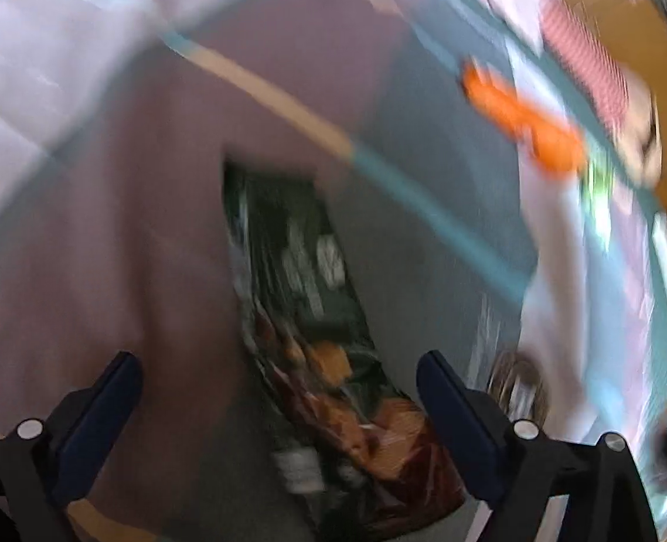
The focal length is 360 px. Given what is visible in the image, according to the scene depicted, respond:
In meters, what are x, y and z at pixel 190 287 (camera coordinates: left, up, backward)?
(0.054, -0.007, -0.128)

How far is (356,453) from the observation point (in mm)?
100

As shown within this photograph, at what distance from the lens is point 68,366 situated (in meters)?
0.097

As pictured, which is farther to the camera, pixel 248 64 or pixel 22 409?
pixel 248 64

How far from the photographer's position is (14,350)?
8.7 centimetres

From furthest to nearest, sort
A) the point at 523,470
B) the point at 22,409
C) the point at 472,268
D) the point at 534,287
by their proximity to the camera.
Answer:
the point at 534,287 → the point at 472,268 → the point at 22,409 → the point at 523,470

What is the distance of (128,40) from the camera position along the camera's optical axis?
139mm

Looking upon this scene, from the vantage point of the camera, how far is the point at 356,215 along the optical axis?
17.8 centimetres

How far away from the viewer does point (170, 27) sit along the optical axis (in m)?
0.155

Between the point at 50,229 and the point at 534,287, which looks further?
the point at 534,287

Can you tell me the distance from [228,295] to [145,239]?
3.9cm

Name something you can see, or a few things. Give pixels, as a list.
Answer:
- dark green snack wrapper [310, 325]

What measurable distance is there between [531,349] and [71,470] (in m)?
0.263

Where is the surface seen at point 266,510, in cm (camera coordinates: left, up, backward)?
(2.2, -9.5, -11.8)

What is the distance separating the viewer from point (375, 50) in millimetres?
237

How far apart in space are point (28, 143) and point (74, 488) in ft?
0.447

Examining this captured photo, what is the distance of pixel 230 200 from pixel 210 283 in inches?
1.32

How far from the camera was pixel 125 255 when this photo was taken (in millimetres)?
118
